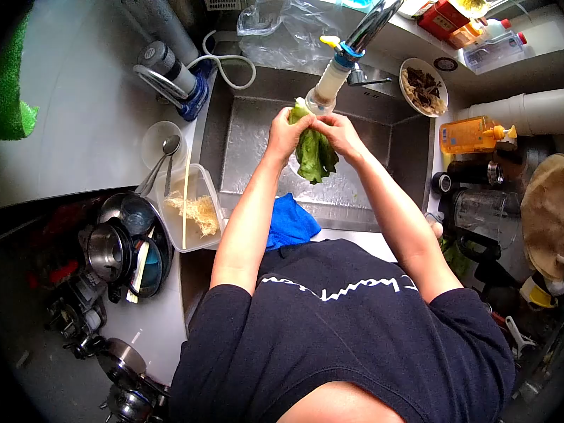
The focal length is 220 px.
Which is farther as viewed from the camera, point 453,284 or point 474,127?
point 474,127

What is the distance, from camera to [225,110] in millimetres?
629

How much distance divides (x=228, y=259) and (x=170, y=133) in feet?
1.104

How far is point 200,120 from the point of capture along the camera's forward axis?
45.0cm

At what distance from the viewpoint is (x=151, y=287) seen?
1.384 feet

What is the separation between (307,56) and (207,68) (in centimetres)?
23.5

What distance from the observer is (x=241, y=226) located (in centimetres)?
33.6

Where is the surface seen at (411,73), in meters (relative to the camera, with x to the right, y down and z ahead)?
(0.355, -0.382, 0.433)

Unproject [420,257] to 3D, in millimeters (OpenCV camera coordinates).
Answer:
(209, 73, 276)

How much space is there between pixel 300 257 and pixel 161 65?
1.343 feet

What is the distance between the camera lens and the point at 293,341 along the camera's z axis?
0.580ft

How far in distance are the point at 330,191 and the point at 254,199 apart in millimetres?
420

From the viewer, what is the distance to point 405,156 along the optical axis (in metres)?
0.793

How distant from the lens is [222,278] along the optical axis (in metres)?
0.294

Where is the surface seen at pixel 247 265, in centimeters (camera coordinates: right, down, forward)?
(-5.3, 8.3, 32.1)

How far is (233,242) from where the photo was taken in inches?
12.74

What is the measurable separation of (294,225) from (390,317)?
0.322 meters

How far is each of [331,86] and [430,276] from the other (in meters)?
0.286

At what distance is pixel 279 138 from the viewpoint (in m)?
0.362
